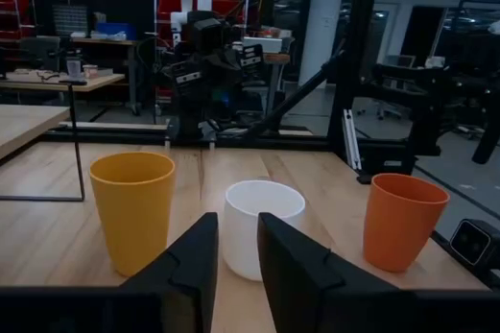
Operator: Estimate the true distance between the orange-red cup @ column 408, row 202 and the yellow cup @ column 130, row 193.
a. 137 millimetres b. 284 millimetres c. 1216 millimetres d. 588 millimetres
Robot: b
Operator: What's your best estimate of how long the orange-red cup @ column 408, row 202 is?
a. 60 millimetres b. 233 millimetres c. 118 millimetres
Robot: c
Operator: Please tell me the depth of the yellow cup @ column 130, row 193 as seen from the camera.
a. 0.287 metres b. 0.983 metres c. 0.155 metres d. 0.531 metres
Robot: a
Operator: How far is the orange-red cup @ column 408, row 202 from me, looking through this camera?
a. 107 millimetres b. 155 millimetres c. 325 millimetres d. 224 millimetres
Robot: c
